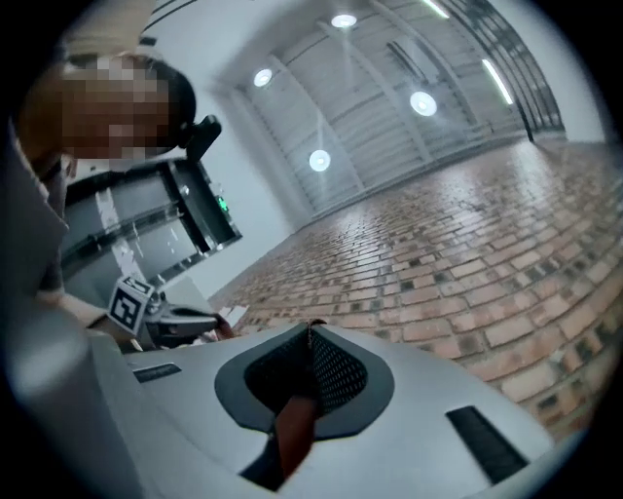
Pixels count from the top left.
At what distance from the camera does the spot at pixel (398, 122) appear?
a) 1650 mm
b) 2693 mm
b
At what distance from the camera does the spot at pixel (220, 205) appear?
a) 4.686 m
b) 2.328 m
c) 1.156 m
b
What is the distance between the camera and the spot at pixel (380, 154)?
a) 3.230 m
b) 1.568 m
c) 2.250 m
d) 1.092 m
a
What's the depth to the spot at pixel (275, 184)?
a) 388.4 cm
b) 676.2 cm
a
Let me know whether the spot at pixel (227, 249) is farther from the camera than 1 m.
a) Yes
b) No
a
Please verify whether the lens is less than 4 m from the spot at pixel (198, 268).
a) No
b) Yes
b
